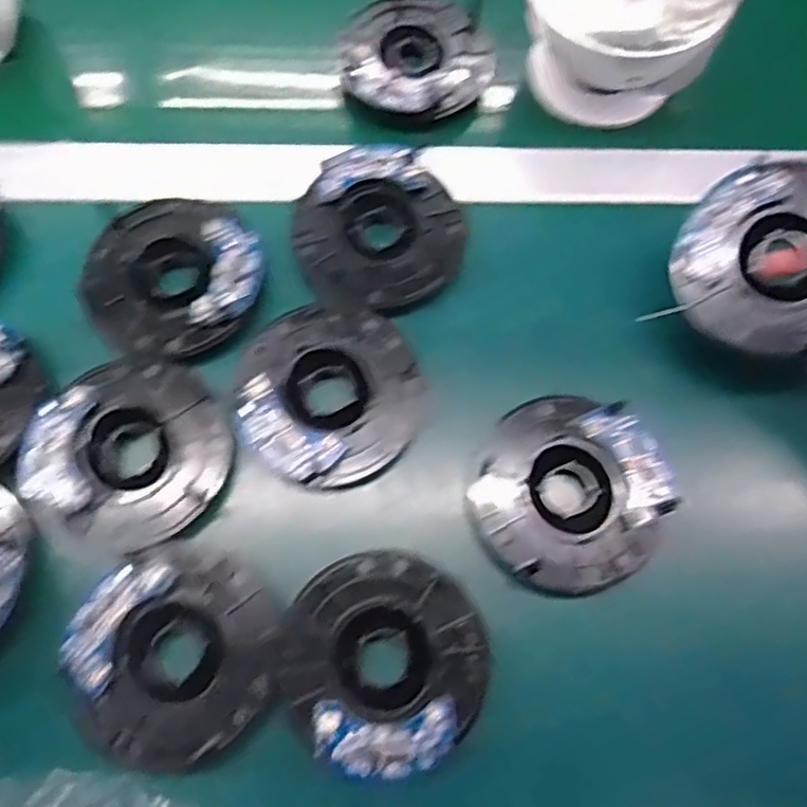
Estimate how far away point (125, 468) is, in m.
0.361
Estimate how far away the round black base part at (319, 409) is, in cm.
38.2
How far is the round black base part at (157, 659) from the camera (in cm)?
34.5
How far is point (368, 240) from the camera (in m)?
0.402
